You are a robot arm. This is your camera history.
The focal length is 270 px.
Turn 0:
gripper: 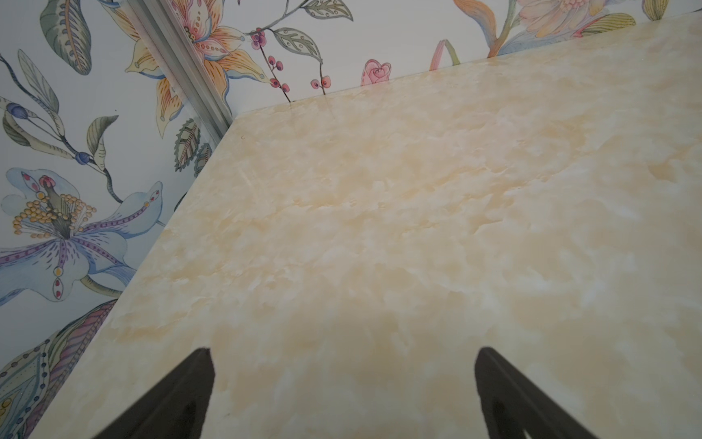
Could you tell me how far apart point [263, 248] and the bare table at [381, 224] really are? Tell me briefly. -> Just about 113 millimeters.
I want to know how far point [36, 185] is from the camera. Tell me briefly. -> Its depth is about 240 millimeters.
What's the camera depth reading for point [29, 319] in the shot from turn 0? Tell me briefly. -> Approximately 232 millimeters.
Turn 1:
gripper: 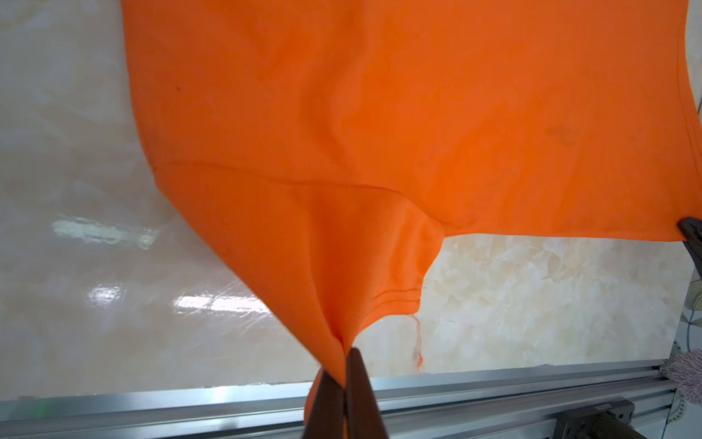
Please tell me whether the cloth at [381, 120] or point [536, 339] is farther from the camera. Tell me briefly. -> Point [536, 339], by depth.
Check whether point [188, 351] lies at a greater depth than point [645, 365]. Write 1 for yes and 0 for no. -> 0
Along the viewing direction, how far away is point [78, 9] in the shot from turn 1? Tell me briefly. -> Looks like 111 millimeters.
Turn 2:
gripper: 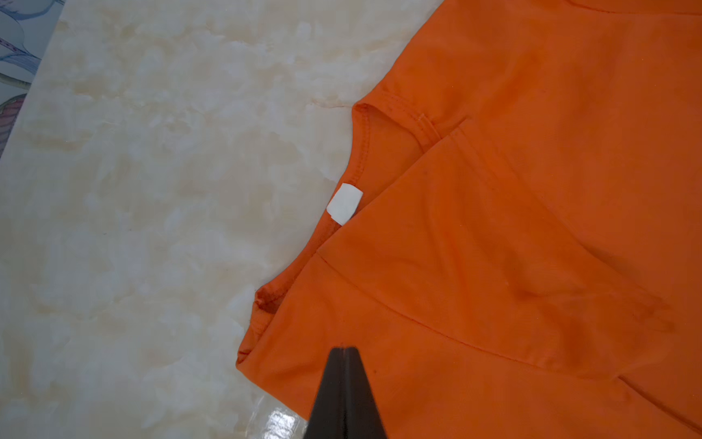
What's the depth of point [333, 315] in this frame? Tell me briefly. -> I'd say 180 millimeters.
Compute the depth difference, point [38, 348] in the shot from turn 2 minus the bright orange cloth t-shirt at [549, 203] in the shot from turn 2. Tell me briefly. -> 30 millimeters farther.
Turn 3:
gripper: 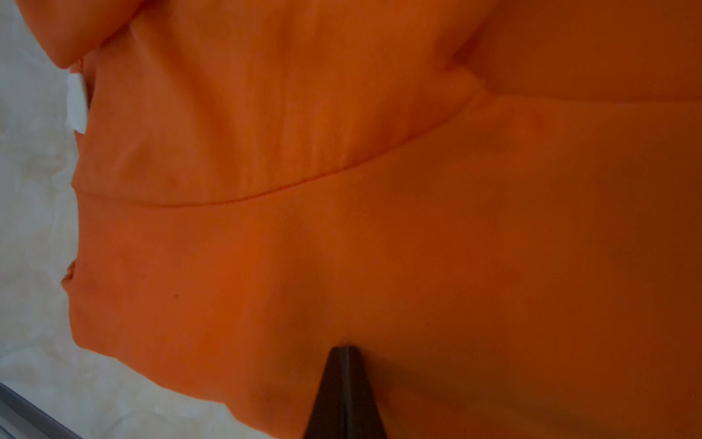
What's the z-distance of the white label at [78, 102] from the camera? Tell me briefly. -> It's about 134 millimeters away.
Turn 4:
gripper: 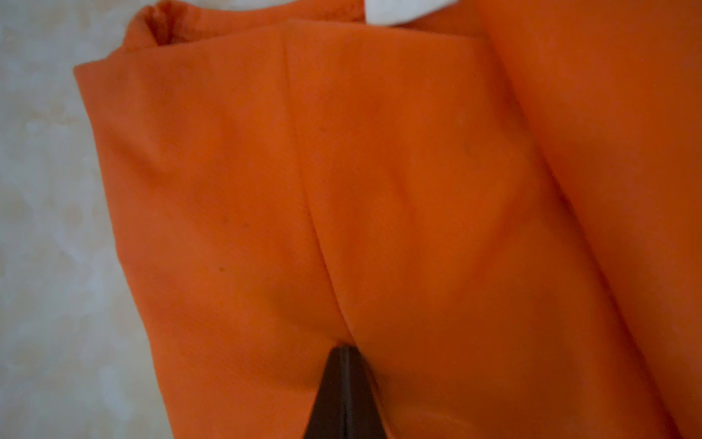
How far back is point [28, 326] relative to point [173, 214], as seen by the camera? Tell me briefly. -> Depth difference is 37 millimeters.
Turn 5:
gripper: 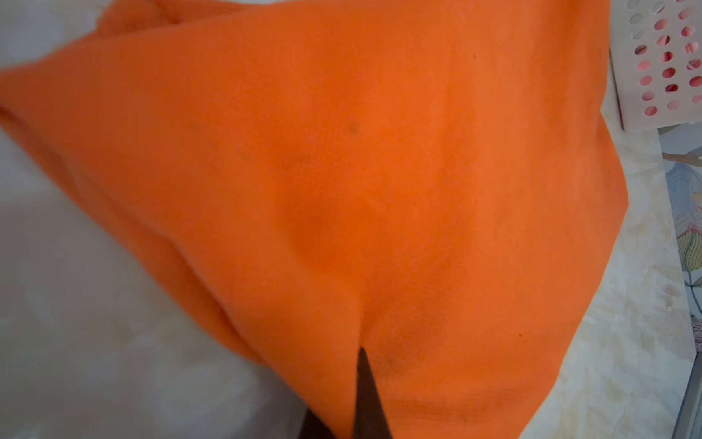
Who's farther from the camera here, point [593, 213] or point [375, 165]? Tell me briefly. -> Point [593, 213] is further.
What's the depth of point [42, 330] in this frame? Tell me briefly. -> About 60 millimeters from the camera.
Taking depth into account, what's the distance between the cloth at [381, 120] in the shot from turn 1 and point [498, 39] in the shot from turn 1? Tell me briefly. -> Around 109 millimeters.
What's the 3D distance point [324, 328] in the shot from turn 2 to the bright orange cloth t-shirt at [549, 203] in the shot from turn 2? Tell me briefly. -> 163 millimeters
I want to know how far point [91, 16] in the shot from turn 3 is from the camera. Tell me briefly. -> It's 112 millimeters away.
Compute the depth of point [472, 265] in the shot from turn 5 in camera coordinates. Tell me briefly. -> About 112 millimeters from the camera.
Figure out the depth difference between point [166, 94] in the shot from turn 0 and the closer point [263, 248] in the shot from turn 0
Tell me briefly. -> Just about 128 millimeters.
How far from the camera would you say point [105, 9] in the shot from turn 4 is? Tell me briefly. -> 108 millimeters or so.
